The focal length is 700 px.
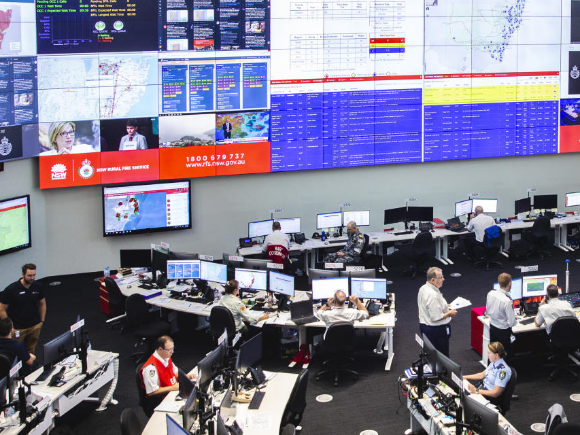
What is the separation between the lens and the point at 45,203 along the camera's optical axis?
1107 centimetres

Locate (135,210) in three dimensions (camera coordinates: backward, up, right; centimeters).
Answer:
(-1132, 11, -248)

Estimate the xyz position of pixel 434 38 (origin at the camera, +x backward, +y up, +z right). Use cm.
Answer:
(-1197, 306, 247)

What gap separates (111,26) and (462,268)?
268 inches

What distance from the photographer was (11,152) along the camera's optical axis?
10253 mm

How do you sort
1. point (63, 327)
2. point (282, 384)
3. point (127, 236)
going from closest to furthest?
point (282, 384), point (63, 327), point (127, 236)

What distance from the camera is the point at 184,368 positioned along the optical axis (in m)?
8.32

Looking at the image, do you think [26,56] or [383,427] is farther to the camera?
[26,56]

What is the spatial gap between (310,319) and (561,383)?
9.37 ft

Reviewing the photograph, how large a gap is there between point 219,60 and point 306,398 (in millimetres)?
5920

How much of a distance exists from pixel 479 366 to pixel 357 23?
6.14m

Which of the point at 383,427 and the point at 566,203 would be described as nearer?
the point at 383,427

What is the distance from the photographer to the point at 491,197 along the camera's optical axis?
1295 cm

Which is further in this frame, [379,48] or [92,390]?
[379,48]

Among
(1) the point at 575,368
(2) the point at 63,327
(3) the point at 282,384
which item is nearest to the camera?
(3) the point at 282,384

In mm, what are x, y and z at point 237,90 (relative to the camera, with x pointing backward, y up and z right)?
(-11337, 2044, -843)

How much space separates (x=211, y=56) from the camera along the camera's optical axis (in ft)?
36.5

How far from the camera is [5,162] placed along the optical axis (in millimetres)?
10340

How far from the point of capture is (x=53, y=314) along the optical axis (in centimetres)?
1012

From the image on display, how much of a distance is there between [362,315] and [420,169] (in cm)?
501

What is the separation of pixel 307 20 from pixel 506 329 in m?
6.17

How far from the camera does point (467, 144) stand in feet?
41.0

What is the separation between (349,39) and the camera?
11.6 meters
